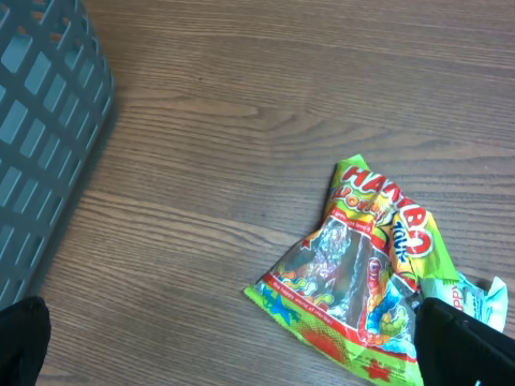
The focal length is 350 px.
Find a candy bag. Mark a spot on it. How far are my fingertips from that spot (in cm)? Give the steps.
Where the fingertips would meet: at (225, 317), depth: about 9.5 cm
Candy bag: at (337, 291), depth: about 26.6 cm
Ahead = object depth - fingertip depth = 26.6 - 9.5 = 17.1 cm
Right of the fingertips: about 8.4 cm
Down from the fingertips: about 4.1 cm
Total distance = sqrt(ahead^2 + right^2 + down^2) = sqrt(17.1^2 + 8.4^2 + 4.1^2) = 19.5 cm
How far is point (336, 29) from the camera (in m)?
0.384
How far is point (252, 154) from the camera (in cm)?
34.6
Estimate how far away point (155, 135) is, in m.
0.364
